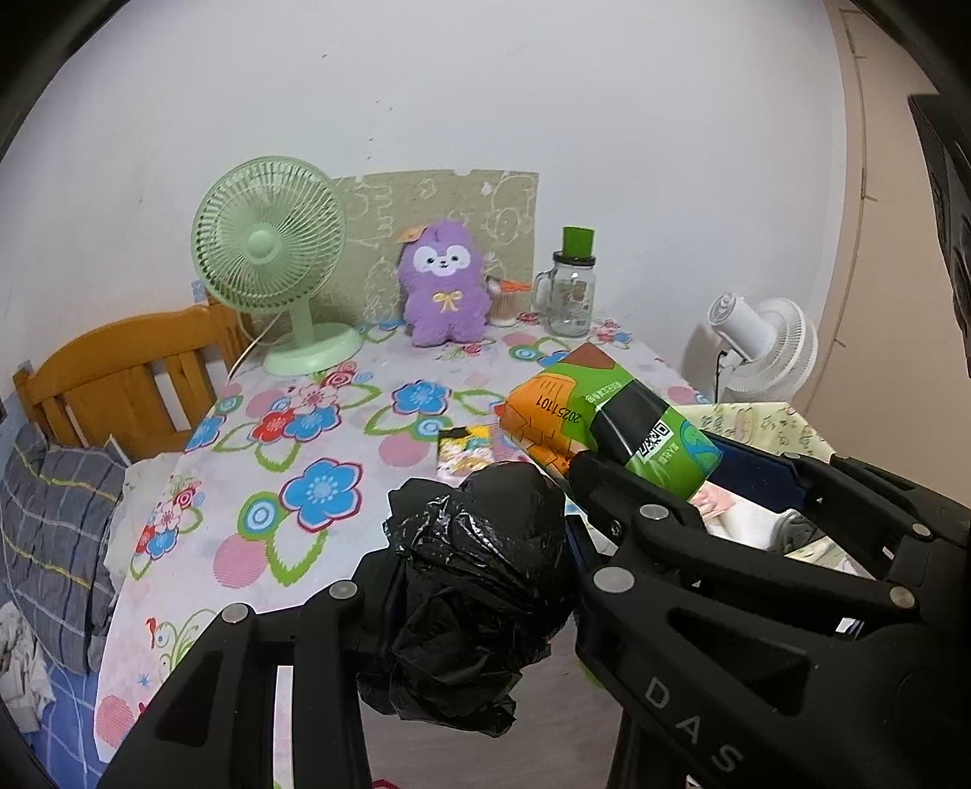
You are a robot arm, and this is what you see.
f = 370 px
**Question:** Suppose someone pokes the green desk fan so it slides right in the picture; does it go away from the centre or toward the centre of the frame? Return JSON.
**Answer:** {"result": "toward the centre"}

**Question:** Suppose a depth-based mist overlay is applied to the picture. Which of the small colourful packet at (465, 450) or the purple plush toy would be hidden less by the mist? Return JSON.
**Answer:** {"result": "the small colourful packet"}

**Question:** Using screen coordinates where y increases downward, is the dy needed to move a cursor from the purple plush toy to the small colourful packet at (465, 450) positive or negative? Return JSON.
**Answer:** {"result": "positive"}

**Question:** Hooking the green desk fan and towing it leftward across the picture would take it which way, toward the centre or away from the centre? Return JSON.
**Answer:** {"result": "away from the centre"}

